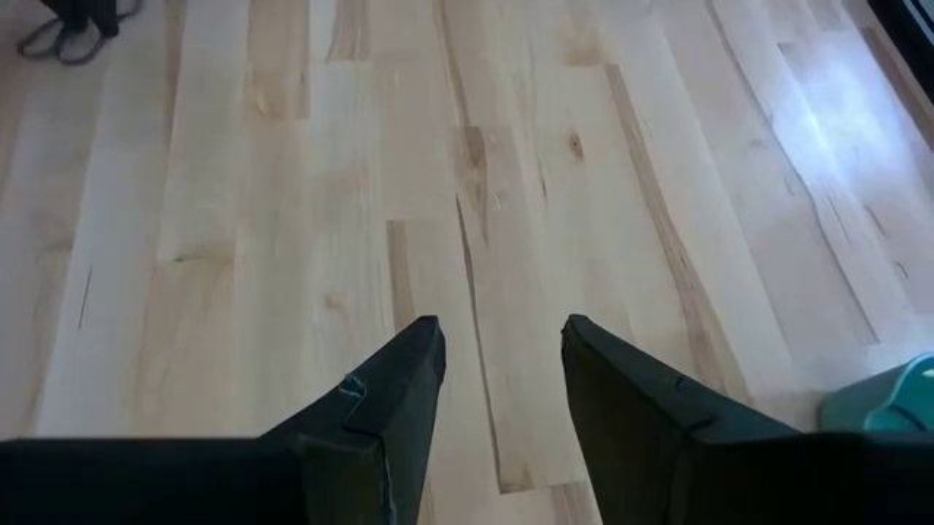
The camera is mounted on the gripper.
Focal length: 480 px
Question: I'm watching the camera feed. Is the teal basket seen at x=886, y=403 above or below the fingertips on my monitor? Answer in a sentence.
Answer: The teal basket seen at x=886, y=403 appears below the fingertips in the frame.

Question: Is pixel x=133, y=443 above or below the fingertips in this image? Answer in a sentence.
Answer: In the image, pixel x=133, y=443 is below the fingertips.

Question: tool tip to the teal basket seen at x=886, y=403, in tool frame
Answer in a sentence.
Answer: The teal basket is 17.4 centimeters to the right, 7.6 centimeters down and 7.5 centimeters forward.

